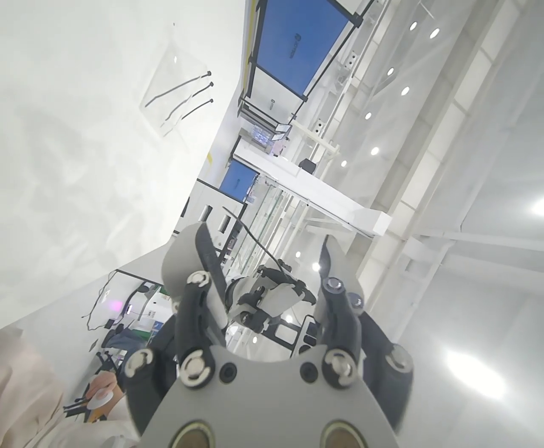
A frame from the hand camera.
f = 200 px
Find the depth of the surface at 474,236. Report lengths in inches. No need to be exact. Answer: 87
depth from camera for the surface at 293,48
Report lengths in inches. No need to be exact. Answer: 82
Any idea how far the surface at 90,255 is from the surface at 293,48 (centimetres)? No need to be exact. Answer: 284
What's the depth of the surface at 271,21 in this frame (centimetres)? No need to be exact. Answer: 193
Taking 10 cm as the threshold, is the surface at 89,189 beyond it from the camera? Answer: yes
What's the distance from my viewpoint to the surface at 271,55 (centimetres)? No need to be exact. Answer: 229
